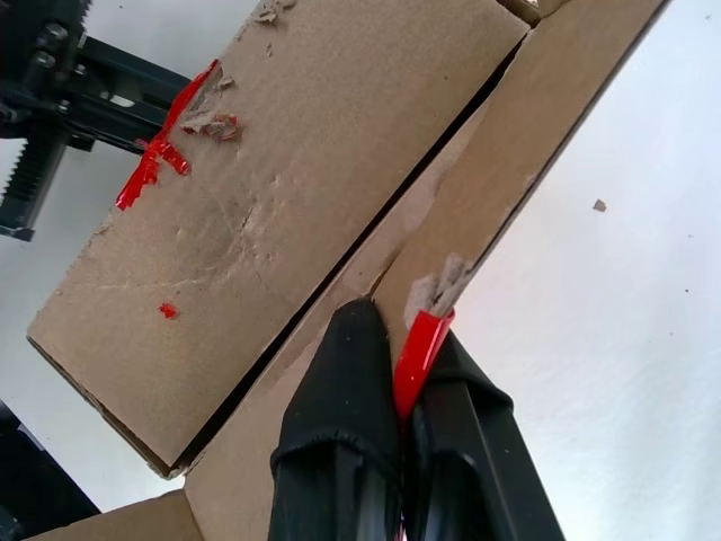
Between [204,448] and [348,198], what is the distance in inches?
2.90

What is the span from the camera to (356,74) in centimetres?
10.2

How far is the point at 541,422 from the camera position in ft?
0.68

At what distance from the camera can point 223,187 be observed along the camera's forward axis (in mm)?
107

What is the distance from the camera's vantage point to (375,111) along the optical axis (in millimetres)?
102

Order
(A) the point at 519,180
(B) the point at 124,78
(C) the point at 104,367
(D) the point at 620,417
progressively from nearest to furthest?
(A) the point at 519,180 < (C) the point at 104,367 < (B) the point at 124,78 < (D) the point at 620,417

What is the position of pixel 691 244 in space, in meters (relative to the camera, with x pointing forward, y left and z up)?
(0.199, -0.155, 0.011)

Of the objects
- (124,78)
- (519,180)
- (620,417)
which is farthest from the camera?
(620,417)

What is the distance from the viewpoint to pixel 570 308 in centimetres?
20.5

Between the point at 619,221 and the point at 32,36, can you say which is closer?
the point at 32,36

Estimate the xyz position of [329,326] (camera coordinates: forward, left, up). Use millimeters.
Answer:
(85, 4, -11)

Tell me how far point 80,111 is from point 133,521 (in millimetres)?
127

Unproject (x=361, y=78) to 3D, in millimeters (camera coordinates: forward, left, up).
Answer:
(102, -2, 44)

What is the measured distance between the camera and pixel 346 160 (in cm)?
10.3

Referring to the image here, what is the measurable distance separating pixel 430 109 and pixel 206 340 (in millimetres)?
79

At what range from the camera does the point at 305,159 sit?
104 millimetres

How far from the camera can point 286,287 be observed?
109 mm

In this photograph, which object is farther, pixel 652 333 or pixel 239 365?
pixel 652 333

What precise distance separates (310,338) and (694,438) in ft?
0.66

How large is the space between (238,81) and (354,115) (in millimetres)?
28

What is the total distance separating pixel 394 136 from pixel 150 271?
68 millimetres

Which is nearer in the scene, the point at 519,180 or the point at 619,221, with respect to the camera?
the point at 519,180

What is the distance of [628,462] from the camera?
0.20 m
